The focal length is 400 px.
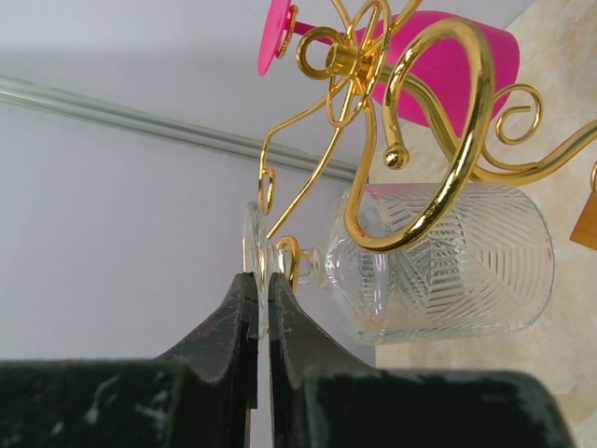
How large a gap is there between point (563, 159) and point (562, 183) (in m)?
0.244

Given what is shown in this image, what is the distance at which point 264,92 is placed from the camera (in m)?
0.676

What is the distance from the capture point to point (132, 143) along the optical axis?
2.353 ft

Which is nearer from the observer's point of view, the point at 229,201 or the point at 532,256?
the point at 532,256

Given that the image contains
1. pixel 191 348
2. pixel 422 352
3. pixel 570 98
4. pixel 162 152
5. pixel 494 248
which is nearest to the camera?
pixel 191 348

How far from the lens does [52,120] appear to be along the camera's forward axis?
676 millimetres

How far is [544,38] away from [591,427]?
41.7 cm

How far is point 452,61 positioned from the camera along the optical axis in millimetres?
277

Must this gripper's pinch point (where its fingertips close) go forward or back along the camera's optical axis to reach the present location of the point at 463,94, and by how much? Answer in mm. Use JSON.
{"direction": "forward", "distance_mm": 136}

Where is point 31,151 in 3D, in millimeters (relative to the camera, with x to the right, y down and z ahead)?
(-448, -121, 645)

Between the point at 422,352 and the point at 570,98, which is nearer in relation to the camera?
the point at 570,98

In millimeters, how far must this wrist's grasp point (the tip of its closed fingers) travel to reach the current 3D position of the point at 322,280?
28

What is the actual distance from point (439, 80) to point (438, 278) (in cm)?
18.8

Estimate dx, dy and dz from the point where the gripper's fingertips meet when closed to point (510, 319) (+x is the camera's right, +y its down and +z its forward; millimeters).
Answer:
(92, 14, 6)

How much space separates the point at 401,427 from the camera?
0.031m

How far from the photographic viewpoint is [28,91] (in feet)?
2.147

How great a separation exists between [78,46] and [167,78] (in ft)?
0.446

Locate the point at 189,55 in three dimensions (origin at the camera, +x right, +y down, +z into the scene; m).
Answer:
(-0.166, -0.257, 0.605)

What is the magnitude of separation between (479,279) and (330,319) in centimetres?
61.6

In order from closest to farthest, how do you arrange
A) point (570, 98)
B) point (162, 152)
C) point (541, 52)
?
1. point (570, 98)
2. point (541, 52)
3. point (162, 152)

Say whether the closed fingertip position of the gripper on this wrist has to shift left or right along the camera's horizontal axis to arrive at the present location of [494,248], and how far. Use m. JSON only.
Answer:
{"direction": "right", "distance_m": 0.081}

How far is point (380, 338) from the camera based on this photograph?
155 mm

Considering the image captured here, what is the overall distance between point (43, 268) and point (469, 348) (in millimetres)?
613

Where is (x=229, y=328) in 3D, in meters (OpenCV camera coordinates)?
(-0.016, 0.024, 0.091)

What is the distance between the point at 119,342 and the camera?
23.46 inches

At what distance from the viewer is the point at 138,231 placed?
0.666m
